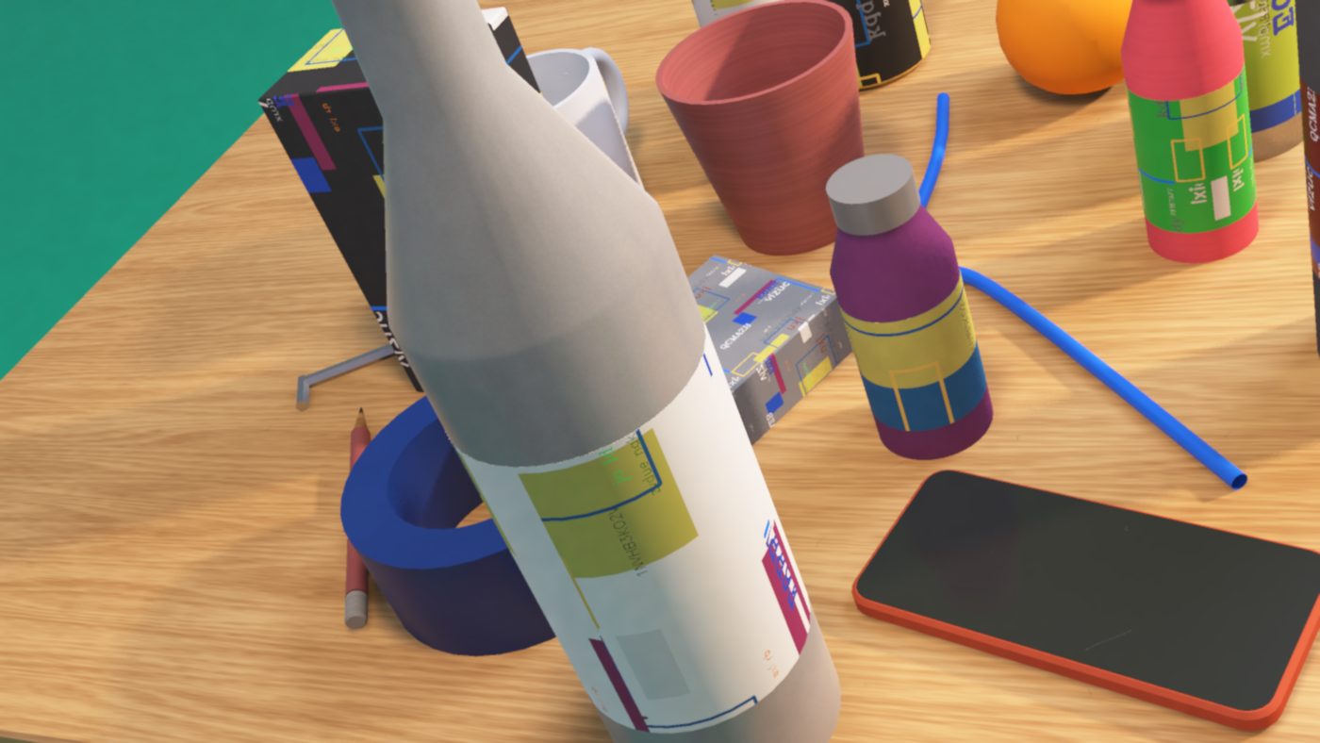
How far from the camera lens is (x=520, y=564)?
1.334 feet

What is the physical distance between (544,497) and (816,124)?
0.310 meters

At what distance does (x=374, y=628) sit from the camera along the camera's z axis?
1.866ft

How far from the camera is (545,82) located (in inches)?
29.49

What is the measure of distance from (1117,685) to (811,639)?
3.63 inches

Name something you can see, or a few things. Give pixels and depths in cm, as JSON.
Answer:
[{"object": "hex key", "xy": [338, 372], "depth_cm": 72.1}, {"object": "cup", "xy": [773, 128], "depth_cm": 62.5}]

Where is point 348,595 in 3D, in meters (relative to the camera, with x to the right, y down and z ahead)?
(-0.124, 0.089, 0.576)

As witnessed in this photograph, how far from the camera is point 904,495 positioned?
532mm

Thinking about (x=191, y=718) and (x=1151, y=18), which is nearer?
(x=1151, y=18)

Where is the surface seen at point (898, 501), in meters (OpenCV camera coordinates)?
(0.087, 0.048, 0.531)

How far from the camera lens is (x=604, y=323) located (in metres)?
0.346

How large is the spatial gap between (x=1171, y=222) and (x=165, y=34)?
3.906 m

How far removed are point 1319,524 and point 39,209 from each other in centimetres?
330.5

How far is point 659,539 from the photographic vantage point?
38.3 cm

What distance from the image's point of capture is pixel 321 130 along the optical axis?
0.594 metres

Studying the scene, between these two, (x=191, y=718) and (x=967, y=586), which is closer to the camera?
(x=967, y=586)

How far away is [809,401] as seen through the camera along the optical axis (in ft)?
1.941

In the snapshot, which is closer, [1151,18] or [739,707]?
[739,707]
